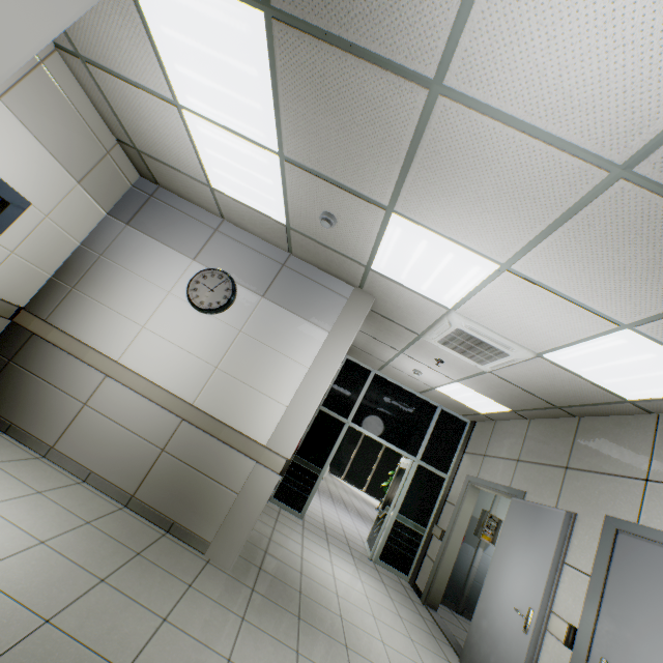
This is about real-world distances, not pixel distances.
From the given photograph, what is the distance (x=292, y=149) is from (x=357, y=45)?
994 mm

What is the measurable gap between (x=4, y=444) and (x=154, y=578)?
2100mm

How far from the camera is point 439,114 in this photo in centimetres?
181

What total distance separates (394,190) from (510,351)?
7.30 feet

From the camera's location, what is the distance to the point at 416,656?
11.8ft

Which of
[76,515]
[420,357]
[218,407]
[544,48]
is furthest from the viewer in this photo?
[420,357]

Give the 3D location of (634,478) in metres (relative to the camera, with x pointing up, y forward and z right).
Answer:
(-1.43, 3.22, 2.95)

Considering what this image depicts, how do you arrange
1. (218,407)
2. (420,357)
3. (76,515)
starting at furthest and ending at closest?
(420,357) → (218,407) → (76,515)

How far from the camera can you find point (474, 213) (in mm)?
2273

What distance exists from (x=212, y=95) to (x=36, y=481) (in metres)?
3.58

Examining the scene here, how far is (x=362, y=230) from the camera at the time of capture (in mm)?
3068

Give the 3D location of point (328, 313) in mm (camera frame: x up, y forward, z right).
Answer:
(223, 4070, -32)

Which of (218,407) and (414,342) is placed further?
(414,342)

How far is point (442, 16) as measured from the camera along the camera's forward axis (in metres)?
1.44

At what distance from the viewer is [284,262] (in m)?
4.22

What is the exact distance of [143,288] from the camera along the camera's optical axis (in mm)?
3998

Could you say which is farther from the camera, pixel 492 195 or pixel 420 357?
pixel 420 357

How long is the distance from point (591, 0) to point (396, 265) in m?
2.19

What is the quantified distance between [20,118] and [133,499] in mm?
3699

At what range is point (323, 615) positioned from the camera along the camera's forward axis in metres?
3.37

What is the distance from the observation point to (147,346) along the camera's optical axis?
381 centimetres

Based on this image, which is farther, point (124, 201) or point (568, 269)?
point (124, 201)

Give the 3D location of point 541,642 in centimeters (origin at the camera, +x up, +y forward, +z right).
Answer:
(-280, 299, 189)
